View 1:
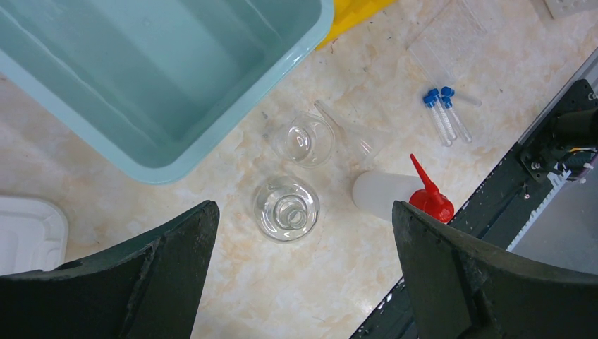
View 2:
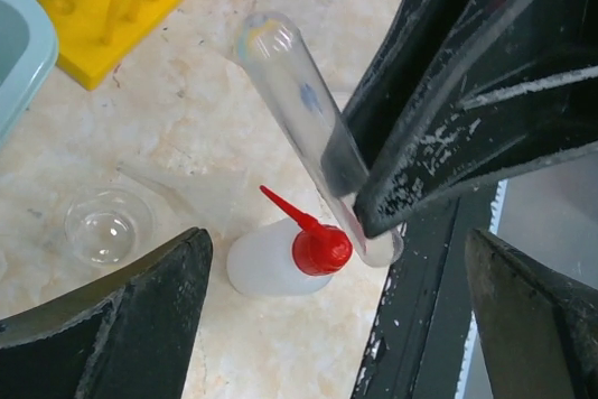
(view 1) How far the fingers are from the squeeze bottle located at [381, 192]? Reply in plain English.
Distance from the fingertips to the squeeze bottle located at [381, 192]: 23.1 centimetres.
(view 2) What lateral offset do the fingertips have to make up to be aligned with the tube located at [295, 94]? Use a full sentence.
Measured sideways from the fingers, the position of the tube located at [295, 94] is 0.9 centimetres to the left.
